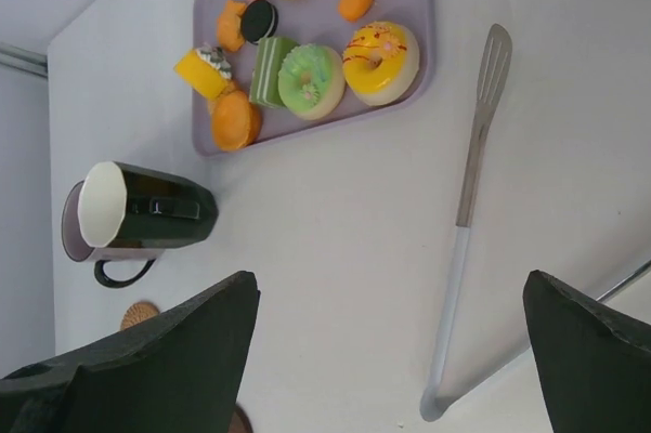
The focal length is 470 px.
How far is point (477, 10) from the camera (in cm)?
36.7
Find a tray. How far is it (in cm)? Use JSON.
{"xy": [310, 23], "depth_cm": 45.9}
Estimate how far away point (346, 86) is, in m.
0.428
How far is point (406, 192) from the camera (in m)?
0.389
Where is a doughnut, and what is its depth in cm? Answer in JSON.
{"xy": [380, 52], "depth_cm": 37.5}
